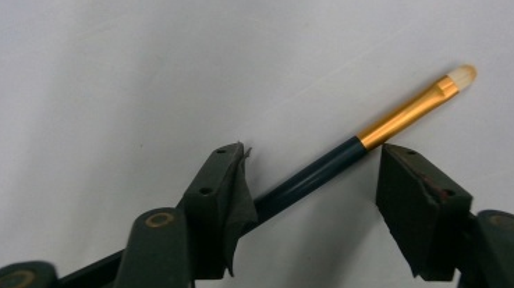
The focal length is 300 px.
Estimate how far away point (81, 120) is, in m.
0.107
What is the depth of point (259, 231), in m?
0.111
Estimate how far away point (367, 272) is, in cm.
11.2
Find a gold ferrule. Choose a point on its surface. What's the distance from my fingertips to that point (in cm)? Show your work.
Where the fingertips would meet: at (308, 173), depth: about 11.4 cm
Gold ferrule: at (438, 93), depth: about 9.7 cm
Forward = object depth - fingertip depth = 9.7 - 11.4 = -1.7 cm
Right of the fingertips: about 4.0 cm
Down from the fingertips: about -2.7 cm
Distance = sqrt(forward^2 + right^2 + down^2) = sqrt((-1.7)^2 + 4.0^2 + (-2.7)^2) = 5.1 cm
